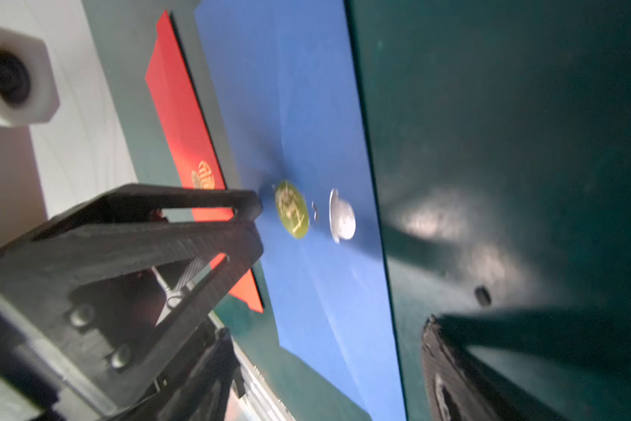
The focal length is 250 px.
(1) Relative to the gripper's fingertips, which is farther away, the blue envelope @ (273, 27) or the red envelope @ (166, 77)?
Solution: the red envelope
(2) What horizontal direction, left or right, takes the green seal to the red envelope @ (166, 77) in this picture?
Solution: left
(3) Looking at the picture, is the green seal down or up from the blue envelope @ (273, 27)? Just say which.
Solution: down
(4) Is it true that advancing the gripper 1.5 inches would make its fingertips undershoot the green seal? (yes/no)
Solution: yes
